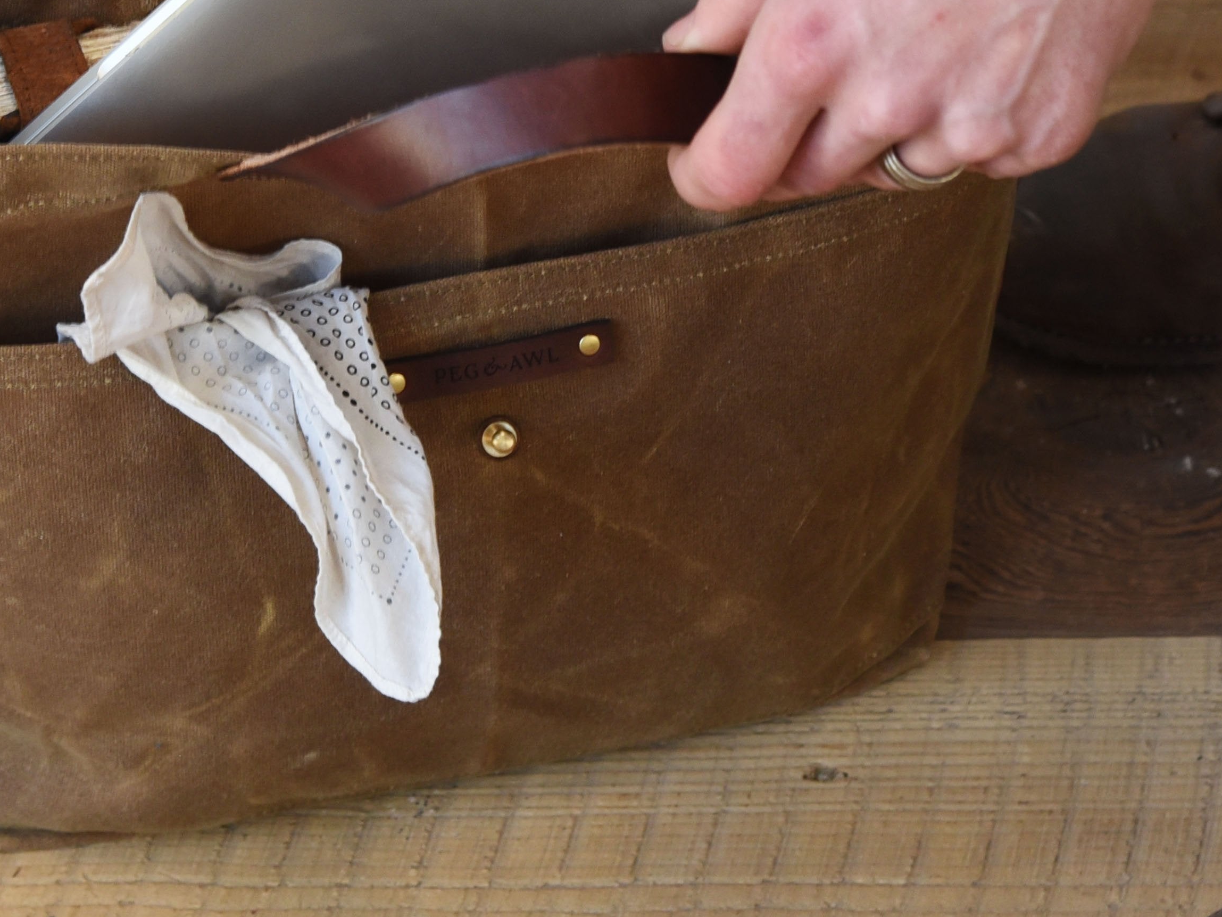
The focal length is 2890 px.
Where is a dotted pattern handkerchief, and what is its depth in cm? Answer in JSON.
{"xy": [287, 419], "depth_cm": 80.3}
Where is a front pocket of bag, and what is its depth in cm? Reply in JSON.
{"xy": [561, 542], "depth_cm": 88.7}
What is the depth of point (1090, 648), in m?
1.000
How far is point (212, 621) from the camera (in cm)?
86.7
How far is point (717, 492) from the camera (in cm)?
89.3
